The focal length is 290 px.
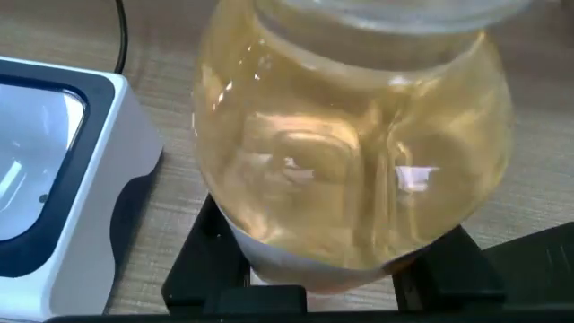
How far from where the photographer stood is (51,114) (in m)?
0.148

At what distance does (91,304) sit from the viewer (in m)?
0.140

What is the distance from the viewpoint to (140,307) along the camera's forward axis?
0.164m

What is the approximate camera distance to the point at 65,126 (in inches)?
5.69

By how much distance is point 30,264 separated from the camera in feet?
0.378

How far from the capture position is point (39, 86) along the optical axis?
149mm

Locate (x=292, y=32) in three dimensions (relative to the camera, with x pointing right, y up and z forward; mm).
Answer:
(5, 97, 224)

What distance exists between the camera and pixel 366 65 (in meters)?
0.223

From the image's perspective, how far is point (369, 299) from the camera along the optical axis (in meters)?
0.175

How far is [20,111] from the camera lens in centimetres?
14.8
